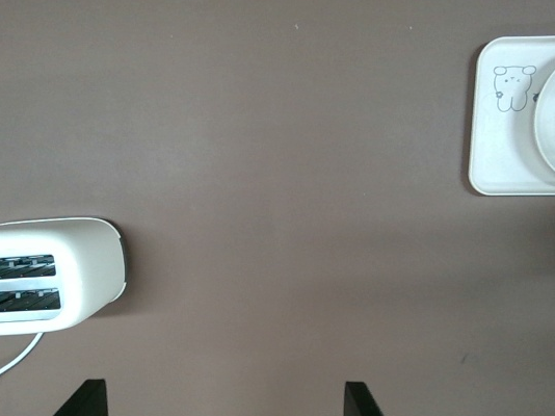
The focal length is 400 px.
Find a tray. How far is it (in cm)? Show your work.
Location: (507, 164)
Edge pixels: (524, 37), (524, 195)
Size in pixels = 195 - 37 = 158 px
Real size ≈ 22.4 cm
Distance from the camera = focal length × real size / size in pixels = 400 × 22.4 / 158 = 56.7 cm
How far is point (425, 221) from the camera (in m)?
0.620
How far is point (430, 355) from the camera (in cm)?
65.4
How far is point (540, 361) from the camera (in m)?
0.651
